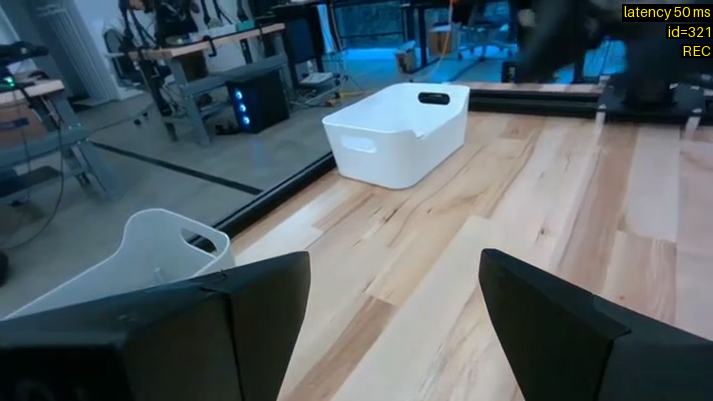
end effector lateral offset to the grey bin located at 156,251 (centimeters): left by 20.4
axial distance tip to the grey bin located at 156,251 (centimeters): 20.7
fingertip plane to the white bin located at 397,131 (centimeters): 32.4
